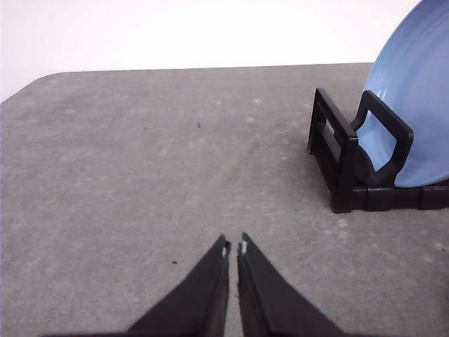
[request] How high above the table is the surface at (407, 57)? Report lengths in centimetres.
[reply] 10.4 cm.
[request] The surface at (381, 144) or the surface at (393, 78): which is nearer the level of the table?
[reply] The surface at (381, 144).
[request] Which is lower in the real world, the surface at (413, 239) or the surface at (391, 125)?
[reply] The surface at (413, 239).
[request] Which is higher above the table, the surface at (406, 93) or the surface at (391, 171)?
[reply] The surface at (406, 93).
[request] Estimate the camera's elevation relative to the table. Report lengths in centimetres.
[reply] 20.4 cm.
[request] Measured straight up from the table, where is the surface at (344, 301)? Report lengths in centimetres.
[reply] 0.0 cm.
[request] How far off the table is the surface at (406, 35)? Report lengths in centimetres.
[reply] 12.5 cm.
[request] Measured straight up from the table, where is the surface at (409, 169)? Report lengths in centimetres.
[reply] 3.2 cm.
